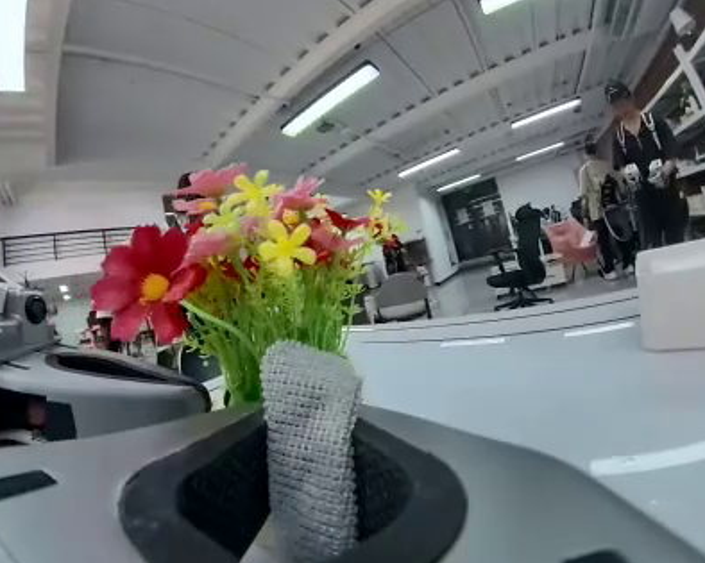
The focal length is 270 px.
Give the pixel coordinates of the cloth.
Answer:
(310,420)

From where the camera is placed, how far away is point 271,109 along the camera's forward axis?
8.062ft

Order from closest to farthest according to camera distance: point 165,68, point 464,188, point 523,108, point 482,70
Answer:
point 165,68
point 482,70
point 523,108
point 464,188

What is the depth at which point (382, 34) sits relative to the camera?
6.669ft

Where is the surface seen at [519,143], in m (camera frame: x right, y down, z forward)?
(3.615, -2.796, 5.022)

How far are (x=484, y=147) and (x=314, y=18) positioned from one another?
4.75 m

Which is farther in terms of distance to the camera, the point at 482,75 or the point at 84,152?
the point at 482,75

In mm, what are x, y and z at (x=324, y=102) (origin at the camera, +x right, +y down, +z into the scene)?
(-219, -1759, 2346)

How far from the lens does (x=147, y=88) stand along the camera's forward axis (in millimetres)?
1660

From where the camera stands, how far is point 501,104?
12.807 ft

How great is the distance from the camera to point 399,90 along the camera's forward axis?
3072 mm

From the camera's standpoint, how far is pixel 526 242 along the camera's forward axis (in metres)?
2.66

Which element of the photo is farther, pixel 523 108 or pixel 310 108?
pixel 523 108

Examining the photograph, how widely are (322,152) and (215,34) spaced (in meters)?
2.87

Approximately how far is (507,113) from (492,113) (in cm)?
38.1

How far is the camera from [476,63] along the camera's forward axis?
275.3cm

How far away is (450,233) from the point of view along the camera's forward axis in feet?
19.88

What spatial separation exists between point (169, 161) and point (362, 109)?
279.1 cm
